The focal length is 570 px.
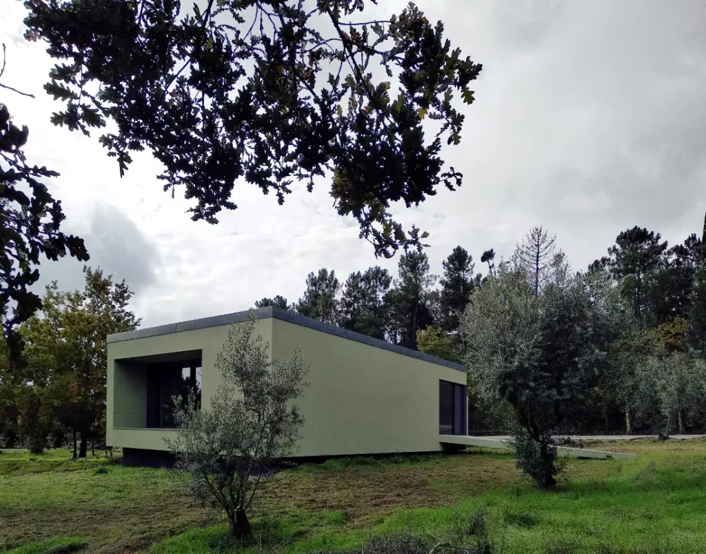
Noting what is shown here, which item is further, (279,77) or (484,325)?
(484,325)

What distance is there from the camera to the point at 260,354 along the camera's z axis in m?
7.88

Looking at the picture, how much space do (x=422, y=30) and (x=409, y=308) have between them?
4141 centimetres

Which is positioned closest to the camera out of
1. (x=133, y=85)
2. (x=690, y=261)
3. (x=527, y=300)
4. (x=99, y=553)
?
(x=133, y=85)

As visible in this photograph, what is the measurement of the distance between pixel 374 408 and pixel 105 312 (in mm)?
11620

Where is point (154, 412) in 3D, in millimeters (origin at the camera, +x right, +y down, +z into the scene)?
(-6574, 4489, 18828)

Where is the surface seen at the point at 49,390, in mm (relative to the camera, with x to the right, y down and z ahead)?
(-10654, 3991, 19984)

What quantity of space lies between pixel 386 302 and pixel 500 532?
1495 inches

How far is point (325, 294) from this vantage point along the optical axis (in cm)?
4434

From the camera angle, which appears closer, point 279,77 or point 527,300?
point 279,77

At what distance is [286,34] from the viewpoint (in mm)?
3512

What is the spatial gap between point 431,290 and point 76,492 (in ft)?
115

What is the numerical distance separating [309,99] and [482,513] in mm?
5686

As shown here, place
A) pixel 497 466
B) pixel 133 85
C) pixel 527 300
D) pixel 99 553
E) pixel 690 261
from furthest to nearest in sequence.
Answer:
pixel 690 261 > pixel 497 466 > pixel 527 300 > pixel 99 553 > pixel 133 85

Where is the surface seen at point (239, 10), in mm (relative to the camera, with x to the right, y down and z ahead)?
(-789, -1857, 3965)

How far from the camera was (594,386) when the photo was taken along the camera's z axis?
12.0 metres

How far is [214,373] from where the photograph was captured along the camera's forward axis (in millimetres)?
14461

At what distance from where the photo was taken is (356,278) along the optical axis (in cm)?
4572

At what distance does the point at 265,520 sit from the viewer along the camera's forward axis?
27.1 feet

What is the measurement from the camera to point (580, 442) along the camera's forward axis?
729 inches

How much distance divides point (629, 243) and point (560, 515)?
1625 inches

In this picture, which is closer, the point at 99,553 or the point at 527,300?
the point at 99,553

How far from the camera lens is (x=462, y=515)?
8172 millimetres
